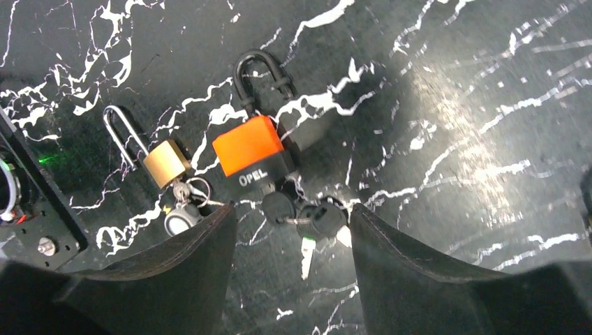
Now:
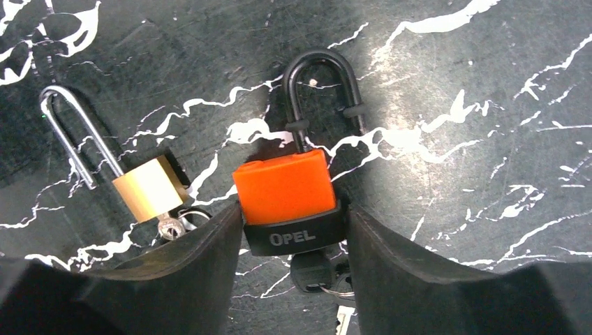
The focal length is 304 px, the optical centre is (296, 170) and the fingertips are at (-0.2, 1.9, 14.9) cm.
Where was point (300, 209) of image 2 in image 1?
[255, 155]
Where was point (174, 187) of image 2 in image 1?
[180, 160]
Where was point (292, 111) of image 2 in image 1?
[239, 92]
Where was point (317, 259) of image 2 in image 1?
[278, 196]
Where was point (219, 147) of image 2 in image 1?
[206, 129]
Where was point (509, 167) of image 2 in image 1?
[403, 108]
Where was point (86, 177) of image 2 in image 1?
[130, 164]
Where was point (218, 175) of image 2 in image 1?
[208, 149]
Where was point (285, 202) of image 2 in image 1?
[242, 153]
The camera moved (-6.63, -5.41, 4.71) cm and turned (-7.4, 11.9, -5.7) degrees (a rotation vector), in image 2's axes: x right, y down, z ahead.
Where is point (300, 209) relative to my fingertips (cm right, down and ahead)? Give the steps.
In image 1: (255, 155)
Lens distortion: small
Without the rotation = (255, 155) rotated by (7.4, -11.9, 5.7) degrees = (191, 106)
Parallax in x = 191 - 300 = -109 px
Pixels from centre = 191 - 296 = -105 px
Depth = (focal length · move right - pixels from centre · move ahead) / parallax = (304 · (-6.63) - (-105) · 4.71) / (-109) = (-2015.52 - (-494.55)) / (-109) = -1520.97 / (-109) = 14.0 cm
Right of the camera = (x - centre x) · depth / focal length = (300 - 296) · 14.0 / 304 = 0.2 cm
Down from the camera = (y - centre y) · depth / focal length = (209 - 170) · 14.0 / 304 = 1.8 cm
From the fingertips = (right, down, depth) - fingertips = (0.2, 1.8, 14.0) - (-0.2, 1.9, 14.9) = (0.4, -0.1, -0.9) cm
Between the fingers? yes
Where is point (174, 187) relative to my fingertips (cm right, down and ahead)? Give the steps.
In image 1: (180, 160)
Lens distortion: small
Without the rotation = (180, 160) rotated by (7.4, -11.9, 5.7) degrees = (101, 100)
Parallax in y = 100 - 187 = -87 px
Pixels from centre = 100 - 170 = -70 px
Depth = (focal length · move down - pixels from centre · move ahead) / parallax = (304 · (-5.41) - (-70) · 4.71) / (-87) = (-1644.64 - (-329.7)) / (-87) = -1314.94 / (-87) = 15.1 cm
Right of the camera = (x - centre x) · depth / focal length = (174 - 296) · 15.1 / 304 = -6.1 cm
Down from the camera = (y - centre y) · depth / focal length = (187 - 170) · 15.1 / 304 = 0.8 cm
From the fingertips = (right, down, depth) - fingertips = (-6.1, 0.8, 15.1) - (-0.2, 1.9, 14.9) = (-5.9, -1.1, 0.2) cm
Between the fingers? no
